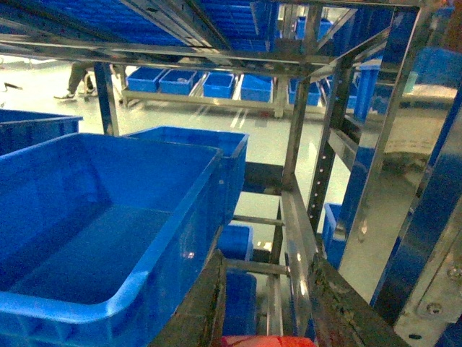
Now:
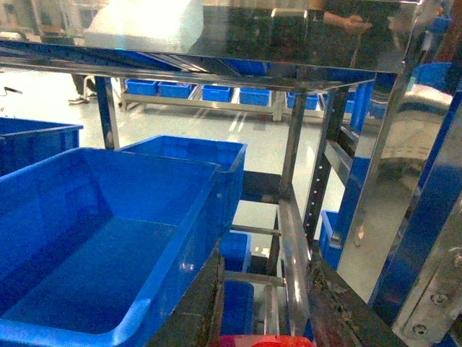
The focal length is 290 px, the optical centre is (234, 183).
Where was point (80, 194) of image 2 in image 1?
[78, 180]
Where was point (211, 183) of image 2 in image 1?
[213, 165]
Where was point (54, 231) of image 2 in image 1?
[51, 217]
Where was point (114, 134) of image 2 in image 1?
[114, 128]
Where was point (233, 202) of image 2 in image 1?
[235, 189]
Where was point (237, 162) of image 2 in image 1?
[239, 149]
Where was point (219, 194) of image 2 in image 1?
[220, 181]
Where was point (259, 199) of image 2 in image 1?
[261, 190]
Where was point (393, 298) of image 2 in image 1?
[405, 276]
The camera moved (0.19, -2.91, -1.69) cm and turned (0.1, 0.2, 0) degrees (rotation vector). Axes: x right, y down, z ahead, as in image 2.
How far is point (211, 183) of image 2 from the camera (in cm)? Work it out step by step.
In image 1: (213, 165)
Lens distortion: small
Without the rotation = (213, 165) rotated by (-0.1, -0.2, 0) degrees = (212, 166)
Disparity in y = 166 - 183 = -17 px
Pixels from centre = 166 - 183 = -17 px
Depth = (focal length * move down - pixels from centre * move ahead) / disparity = (290 * (-2.91) - (-17) * (-1.69)) / (-17) = (-843.9 - 28.73) / (-17) = -872.63 / (-17) = 51.3 cm
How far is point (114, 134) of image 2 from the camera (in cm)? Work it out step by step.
In image 1: (114, 128)
Lens distortion: small
Without the rotation = (114, 128) rotated by (-0.1, -0.2, 0) degrees = (113, 128)
Disparity in y = 128 - 134 = -6 px, too small to triangulate
Depth by eye ≈ 104.5 cm
